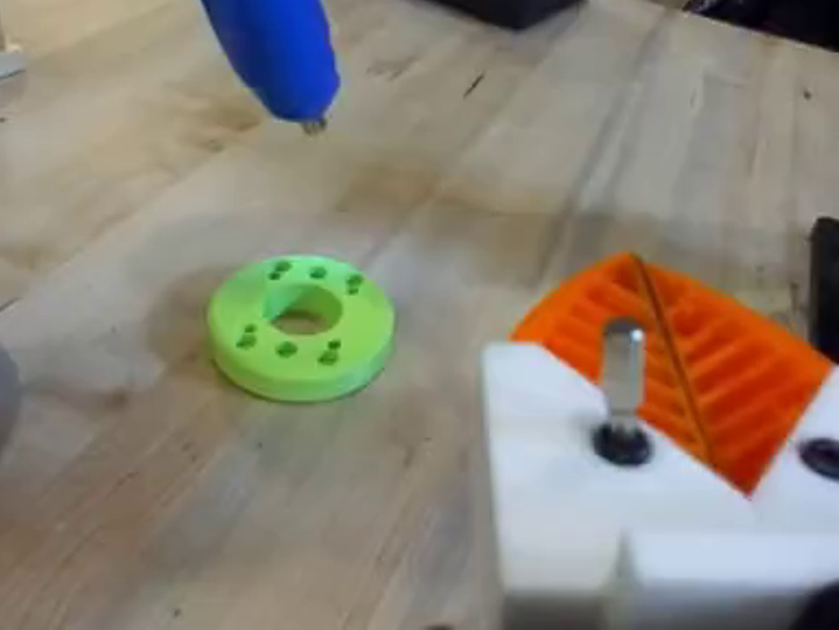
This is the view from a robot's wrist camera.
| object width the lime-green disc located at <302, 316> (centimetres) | 9 |
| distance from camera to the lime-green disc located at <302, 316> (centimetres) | 41 |
